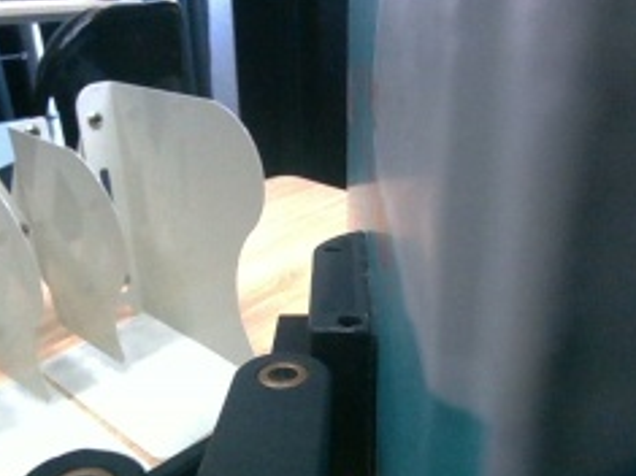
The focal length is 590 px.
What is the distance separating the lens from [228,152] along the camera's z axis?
322mm

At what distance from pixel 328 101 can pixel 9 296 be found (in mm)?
1285

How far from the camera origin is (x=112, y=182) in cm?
39.4

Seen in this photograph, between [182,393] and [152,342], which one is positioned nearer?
[182,393]

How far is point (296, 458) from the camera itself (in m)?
0.068

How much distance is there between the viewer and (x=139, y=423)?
1.108 ft

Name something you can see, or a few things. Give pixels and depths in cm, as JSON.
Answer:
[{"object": "book", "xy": [631, 250], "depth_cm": 4.4}]

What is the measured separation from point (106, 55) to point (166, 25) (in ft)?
0.489

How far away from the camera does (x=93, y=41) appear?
36.10 inches

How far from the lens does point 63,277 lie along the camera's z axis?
36.1 centimetres

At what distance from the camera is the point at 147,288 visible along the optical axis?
42.6 centimetres

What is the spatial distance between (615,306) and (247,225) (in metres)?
0.294

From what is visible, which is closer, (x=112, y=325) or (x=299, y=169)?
(x=112, y=325)

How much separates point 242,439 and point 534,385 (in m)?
0.038

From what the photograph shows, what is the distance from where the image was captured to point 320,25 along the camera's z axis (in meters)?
1.441

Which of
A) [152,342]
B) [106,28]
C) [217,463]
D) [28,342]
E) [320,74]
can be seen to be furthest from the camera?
[320,74]

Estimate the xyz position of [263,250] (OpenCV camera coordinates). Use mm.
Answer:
(-50, 12, 544)

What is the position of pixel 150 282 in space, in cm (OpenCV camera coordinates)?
(-11.9, 3.2, 42.1)
